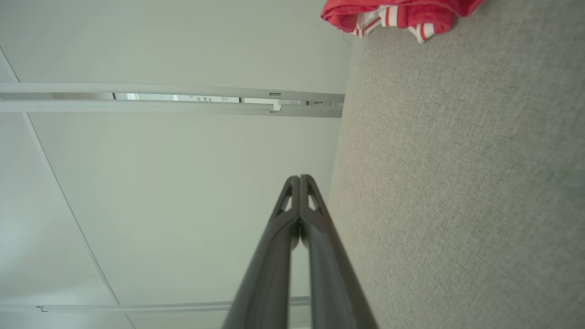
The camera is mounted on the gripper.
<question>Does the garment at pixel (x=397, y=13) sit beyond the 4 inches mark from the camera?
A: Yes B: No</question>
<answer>A</answer>
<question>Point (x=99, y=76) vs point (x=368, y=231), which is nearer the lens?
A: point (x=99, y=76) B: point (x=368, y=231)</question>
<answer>B</answer>
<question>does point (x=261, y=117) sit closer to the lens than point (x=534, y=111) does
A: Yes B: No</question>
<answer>B</answer>
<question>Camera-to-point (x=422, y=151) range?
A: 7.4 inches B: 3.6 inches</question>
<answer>A</answer>
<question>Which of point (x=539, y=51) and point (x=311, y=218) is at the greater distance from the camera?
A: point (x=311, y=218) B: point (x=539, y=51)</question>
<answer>B</answer>
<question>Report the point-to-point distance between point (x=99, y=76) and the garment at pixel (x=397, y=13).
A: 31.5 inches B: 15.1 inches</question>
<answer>A</answer>
